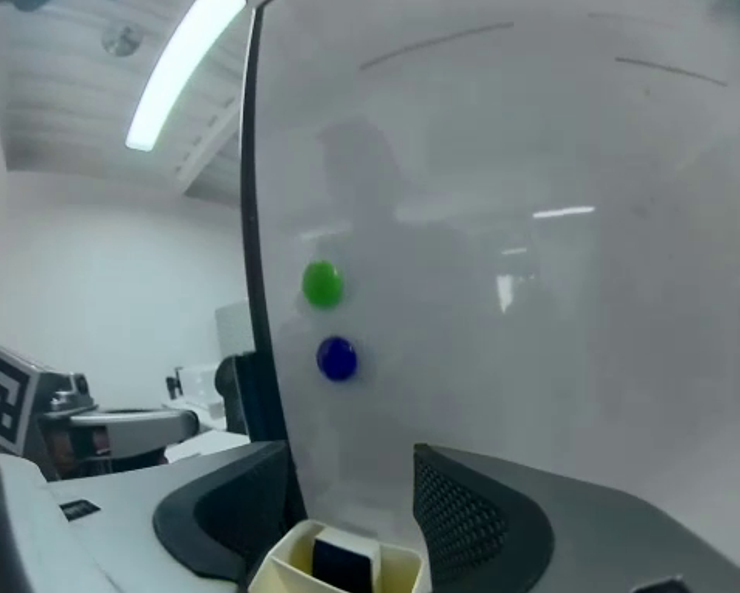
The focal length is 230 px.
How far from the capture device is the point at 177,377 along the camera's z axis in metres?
1.628

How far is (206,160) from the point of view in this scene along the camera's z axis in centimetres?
171.9

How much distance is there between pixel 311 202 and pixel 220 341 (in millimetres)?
2455

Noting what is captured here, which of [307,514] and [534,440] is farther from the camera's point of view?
[307,514]

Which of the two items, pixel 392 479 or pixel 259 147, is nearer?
pixel 392 479

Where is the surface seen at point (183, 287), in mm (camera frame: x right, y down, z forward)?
(-1793, -137, 1884)

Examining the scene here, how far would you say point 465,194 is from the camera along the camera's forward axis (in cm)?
12.6

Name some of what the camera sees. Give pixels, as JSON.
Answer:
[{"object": "eraser", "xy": [342, 564]}]

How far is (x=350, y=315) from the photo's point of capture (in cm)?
15.2

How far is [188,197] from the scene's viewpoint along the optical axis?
2045mm

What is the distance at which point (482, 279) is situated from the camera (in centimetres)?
12.1

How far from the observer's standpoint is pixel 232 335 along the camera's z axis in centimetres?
197.8

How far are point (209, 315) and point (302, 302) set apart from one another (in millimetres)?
2455

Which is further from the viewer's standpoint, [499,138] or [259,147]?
[259,147]

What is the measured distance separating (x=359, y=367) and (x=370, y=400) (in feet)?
0.076

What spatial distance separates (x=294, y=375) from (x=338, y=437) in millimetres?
59

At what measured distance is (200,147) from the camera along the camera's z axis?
1645mm

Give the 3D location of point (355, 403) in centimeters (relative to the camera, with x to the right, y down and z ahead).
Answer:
(-1.0, 7.3, 14.8)
